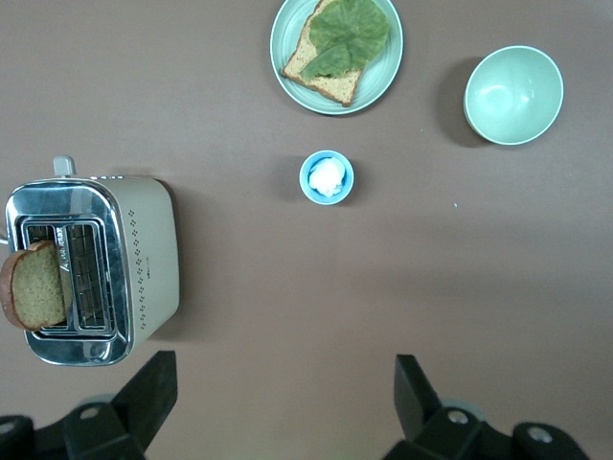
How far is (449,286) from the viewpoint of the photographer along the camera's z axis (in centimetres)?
62.6

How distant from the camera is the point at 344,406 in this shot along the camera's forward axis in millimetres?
674

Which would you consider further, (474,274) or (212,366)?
(212,366)

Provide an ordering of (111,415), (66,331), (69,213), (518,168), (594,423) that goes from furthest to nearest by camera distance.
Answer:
(594,423)
(518,168)
(66,331)
(69,213)
(111,415)

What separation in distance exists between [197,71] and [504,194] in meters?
0.532

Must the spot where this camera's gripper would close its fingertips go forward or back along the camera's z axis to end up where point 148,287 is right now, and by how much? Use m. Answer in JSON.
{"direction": "forward", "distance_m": 0.364}

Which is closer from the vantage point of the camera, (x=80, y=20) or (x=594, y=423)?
(x=80, y=20)

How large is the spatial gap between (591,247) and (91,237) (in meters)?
0.753

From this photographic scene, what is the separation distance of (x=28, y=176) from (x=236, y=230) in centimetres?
37.6

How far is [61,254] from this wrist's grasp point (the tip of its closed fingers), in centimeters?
43.8

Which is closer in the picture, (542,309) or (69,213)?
(69,213)

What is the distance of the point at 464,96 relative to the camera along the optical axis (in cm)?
57.7

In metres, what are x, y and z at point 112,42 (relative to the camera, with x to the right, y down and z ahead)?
(-0.318, -0.310, 0.595)

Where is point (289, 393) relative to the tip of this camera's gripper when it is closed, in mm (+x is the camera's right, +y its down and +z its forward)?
(-26, 229, 512)

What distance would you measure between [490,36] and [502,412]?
630 mm

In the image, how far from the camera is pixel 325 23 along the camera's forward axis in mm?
538

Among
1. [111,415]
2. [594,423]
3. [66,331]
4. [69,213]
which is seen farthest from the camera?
[594,423]

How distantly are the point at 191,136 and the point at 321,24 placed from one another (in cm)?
26.8

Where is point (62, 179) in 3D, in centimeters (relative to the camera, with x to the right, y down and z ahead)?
(-30.9, -6.8, 46.1)

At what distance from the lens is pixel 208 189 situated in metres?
0.625

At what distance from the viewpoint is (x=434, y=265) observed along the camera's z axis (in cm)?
62.2

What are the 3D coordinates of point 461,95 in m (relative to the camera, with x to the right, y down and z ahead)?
(0.237, -0.217, 0.576)

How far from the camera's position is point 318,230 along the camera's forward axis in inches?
24.63

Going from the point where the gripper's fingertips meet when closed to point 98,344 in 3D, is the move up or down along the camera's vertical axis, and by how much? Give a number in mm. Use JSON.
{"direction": "down", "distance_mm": 88}

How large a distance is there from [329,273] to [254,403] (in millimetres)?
286

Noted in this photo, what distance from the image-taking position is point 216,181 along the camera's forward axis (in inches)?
24.47

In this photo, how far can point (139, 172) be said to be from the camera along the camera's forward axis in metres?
0.626
